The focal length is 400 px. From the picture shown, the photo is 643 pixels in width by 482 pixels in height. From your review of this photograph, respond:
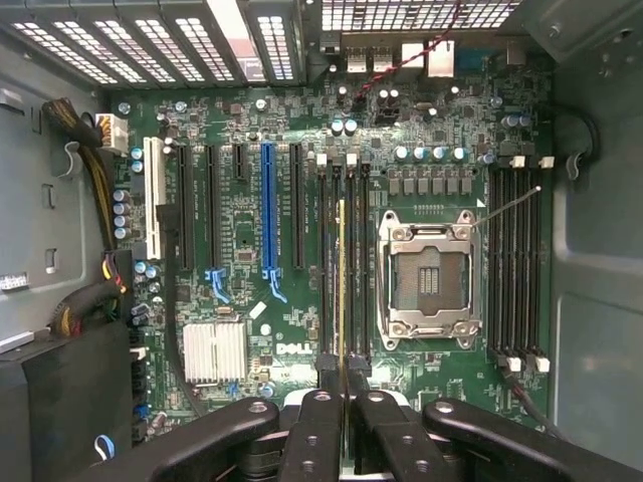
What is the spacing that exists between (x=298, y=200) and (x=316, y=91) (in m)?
0.080

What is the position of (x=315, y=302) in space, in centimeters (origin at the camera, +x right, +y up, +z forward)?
(-0.3, -4.2, 29.5)

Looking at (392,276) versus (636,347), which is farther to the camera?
(392,276)

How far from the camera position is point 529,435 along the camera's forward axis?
8.9 cm

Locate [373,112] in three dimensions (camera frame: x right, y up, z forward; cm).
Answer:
(3.8, 9.7, 28.7)

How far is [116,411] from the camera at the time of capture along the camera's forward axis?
0.829 feet

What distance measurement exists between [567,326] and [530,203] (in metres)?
0.091

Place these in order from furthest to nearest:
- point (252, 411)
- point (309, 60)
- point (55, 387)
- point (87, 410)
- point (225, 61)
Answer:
1. point (309, 60)
2. point (225, 61)
3. point (87, 410)
4. point (55, 387)
5. point (252, 411)

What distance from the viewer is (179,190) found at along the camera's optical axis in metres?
0.284

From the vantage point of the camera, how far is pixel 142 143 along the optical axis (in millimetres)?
289

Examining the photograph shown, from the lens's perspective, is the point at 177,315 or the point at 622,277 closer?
the point at 622,277

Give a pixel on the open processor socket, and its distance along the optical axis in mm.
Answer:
[428,277], 290 mm

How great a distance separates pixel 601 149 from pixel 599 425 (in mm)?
174

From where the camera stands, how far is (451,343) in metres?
0.296

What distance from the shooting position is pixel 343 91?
10.86 inches

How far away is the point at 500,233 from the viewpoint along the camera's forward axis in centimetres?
28.9

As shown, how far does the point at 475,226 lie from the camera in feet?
0.945

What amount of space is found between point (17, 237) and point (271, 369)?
0.182 m

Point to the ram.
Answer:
[342, 285]
